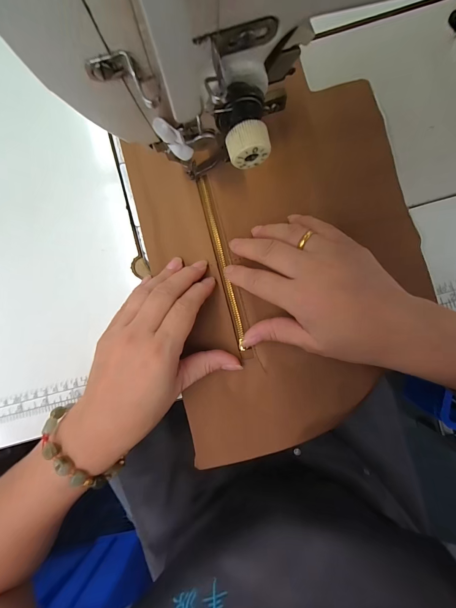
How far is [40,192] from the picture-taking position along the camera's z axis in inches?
16.53

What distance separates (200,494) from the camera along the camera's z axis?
36.9 cm

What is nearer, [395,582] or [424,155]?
[395,582]

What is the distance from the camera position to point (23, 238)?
0.417 metres

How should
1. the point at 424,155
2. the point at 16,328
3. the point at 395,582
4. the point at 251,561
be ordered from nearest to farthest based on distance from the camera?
the point at 395,582 → the point at 251,561 → the point at 424,155 → the point at 16,328

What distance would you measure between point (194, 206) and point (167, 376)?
15.7 cm

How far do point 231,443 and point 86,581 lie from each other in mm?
487

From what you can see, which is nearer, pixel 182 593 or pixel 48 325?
pixel 182 593

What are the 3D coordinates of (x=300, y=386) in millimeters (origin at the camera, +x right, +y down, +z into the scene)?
(64, 73, 240)

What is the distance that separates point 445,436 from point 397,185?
2.859ft

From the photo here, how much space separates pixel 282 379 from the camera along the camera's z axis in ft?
0.788

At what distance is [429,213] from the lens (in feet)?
0.793

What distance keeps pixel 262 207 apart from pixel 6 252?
390 millimetres

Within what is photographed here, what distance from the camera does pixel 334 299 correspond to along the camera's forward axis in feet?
0.612

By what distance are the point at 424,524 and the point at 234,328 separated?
0.404m

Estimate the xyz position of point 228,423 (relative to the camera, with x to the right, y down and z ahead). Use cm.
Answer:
(0.1, 10.6, 24.3)

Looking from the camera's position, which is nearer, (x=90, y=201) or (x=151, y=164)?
(x=151, y=164)

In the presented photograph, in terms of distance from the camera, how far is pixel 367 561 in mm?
203

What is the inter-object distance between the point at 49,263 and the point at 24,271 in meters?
0.039

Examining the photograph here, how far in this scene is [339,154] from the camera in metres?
0.247

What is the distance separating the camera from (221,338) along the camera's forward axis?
250mm

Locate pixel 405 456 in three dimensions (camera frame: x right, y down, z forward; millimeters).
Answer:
(262, 226, 403)

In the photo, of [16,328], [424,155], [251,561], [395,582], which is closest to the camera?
[395,582]
